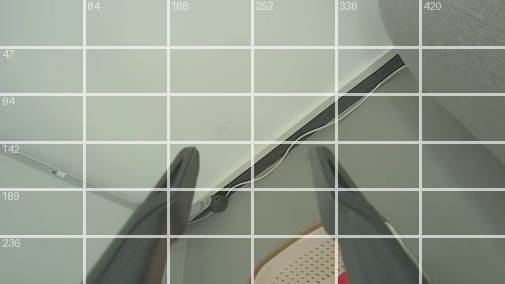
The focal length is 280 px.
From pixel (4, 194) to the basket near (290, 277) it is 26.1in.
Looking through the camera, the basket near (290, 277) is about 19.7in away.
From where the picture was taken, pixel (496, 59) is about 8.3in away.
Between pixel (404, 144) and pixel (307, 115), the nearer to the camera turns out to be pixel (404, 144).
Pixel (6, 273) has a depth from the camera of 21.8in.
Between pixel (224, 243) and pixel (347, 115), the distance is 18.3in.
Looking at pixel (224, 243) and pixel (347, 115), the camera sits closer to pixel (347, 115).
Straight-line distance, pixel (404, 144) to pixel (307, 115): 9.3in.
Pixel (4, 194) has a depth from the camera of 24.8in.
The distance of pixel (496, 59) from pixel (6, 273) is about 32.8in.
